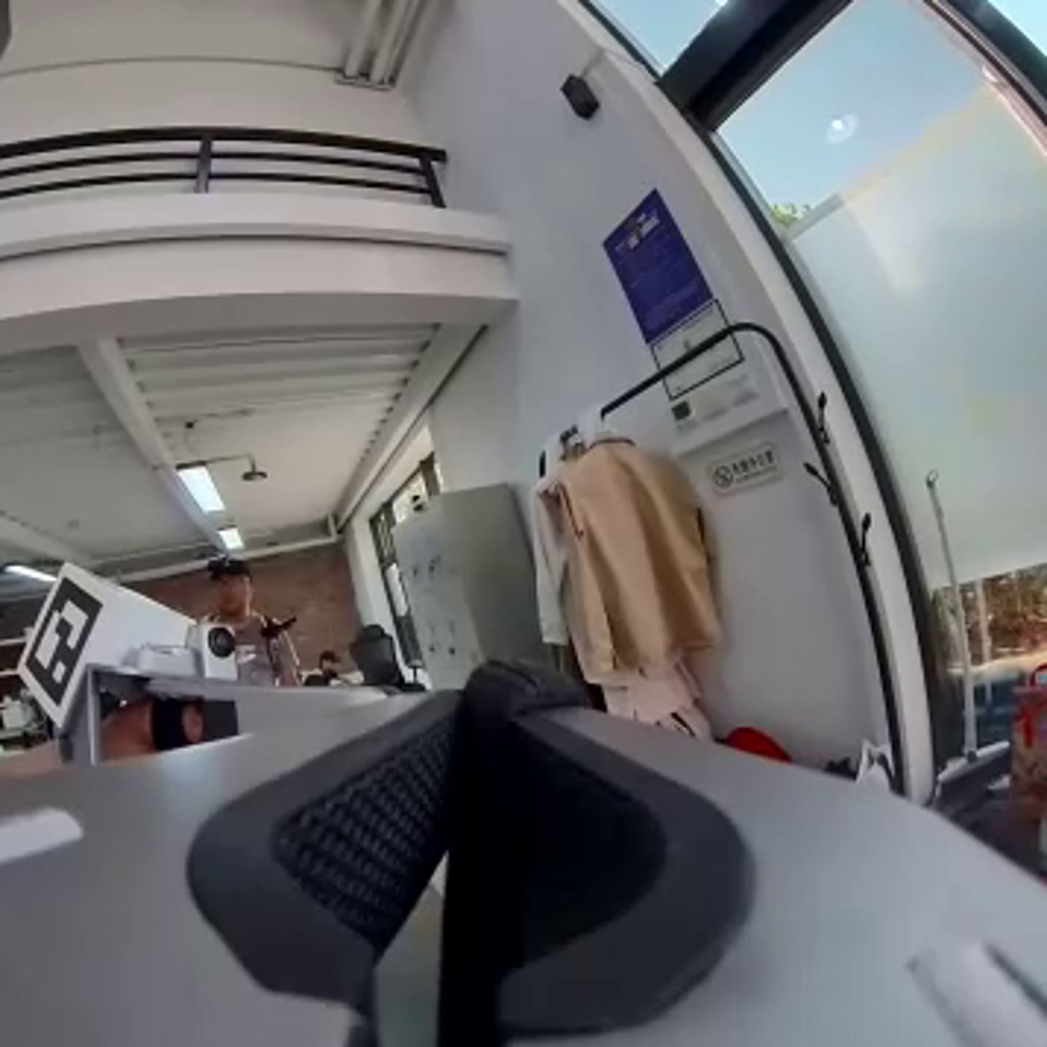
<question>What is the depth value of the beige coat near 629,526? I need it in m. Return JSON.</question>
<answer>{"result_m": 1.371}</answer>
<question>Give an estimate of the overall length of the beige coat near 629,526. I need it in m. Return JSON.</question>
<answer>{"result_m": 0.725}</answer>
